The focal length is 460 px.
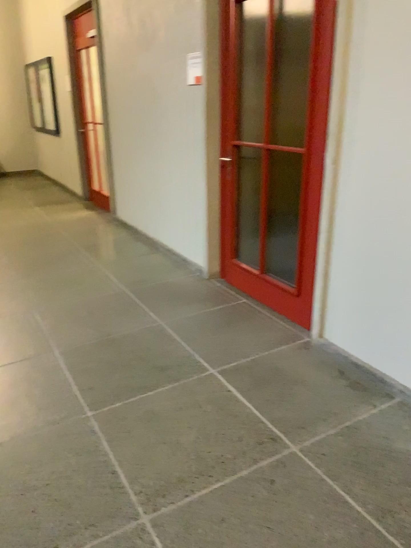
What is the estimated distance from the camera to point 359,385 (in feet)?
7.74

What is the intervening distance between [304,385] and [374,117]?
1355 mm

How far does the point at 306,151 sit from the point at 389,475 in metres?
1.70

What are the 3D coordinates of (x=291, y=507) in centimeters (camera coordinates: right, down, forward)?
(31, 87, 166)

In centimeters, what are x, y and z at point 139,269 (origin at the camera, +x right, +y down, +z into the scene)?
(-58, 2, 401)

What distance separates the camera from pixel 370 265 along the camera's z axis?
2287 millimetres

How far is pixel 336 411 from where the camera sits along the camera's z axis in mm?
2162

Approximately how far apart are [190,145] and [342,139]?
1.67m

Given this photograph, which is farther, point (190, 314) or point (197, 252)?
point (197, 252)

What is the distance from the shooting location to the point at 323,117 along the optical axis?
8.09 ft

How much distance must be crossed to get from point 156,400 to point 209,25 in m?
2.52

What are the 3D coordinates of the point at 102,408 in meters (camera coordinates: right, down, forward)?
(-0.49, 0.68, 2.20)

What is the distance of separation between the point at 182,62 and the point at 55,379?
257cm

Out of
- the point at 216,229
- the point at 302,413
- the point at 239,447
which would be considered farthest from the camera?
the point at 216,229

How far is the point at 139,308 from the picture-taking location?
10.7ft

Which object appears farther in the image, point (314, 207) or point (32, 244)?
point (32, 244)

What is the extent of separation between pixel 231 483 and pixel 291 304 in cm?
145

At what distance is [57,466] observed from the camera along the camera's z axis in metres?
1.86

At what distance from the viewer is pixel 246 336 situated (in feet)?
9.38

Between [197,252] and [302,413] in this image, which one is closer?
[302,413]

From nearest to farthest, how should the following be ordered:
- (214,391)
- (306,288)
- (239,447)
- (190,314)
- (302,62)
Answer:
(239,447), (214,391), (306,288), (190,314), (302,62)

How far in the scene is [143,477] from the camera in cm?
180

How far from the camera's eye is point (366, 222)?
89.1 inches
